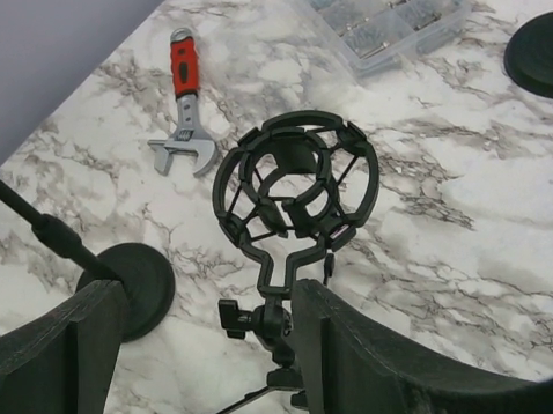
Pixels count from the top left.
> How far would my fingertips travel in a straight line to get to the black shock-mount tripod stand at (288, 141)?
5.6 inches
